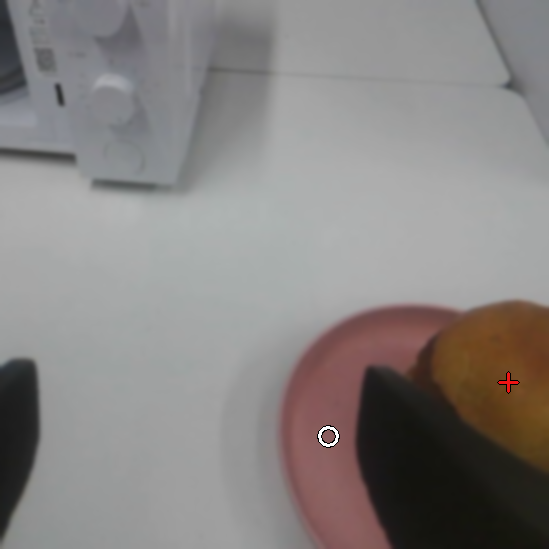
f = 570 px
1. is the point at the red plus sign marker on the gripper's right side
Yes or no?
yes
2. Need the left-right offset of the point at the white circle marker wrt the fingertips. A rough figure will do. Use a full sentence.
The arm's lateral step to align the jaws with the point at the white circle marker is 0.08m right.
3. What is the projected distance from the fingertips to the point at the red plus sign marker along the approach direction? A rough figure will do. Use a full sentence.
The fingertips would come level with the point at the red plus sign marker after a forward move of 0.12m.
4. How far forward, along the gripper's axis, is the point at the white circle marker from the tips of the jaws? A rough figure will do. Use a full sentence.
The approach-axis offset between the TCP and the point at the white circle marker is 0.20m.
